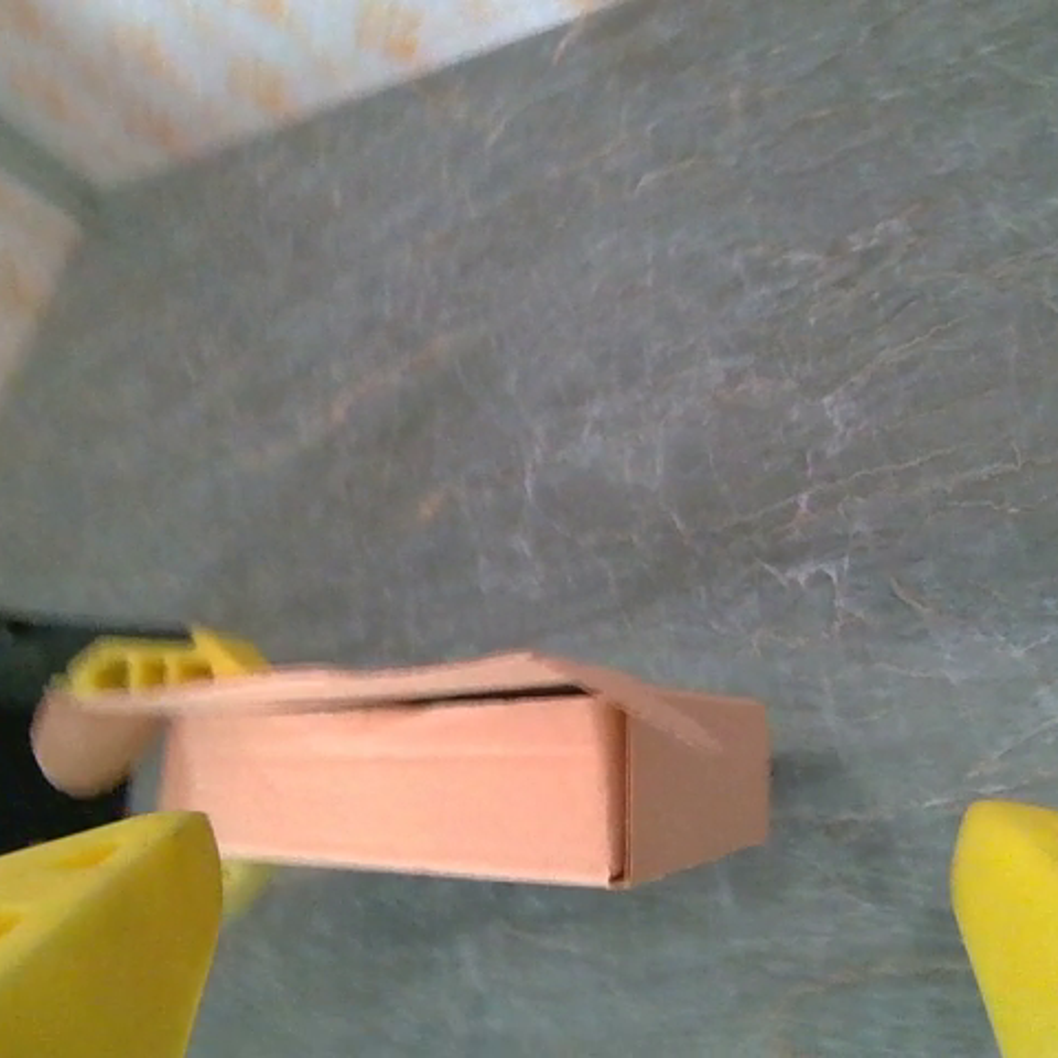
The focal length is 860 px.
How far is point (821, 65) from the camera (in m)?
0.429
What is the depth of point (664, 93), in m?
0.480
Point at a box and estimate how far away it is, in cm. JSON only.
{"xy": [510, 765], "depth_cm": 18.9}
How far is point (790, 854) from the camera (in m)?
0.295
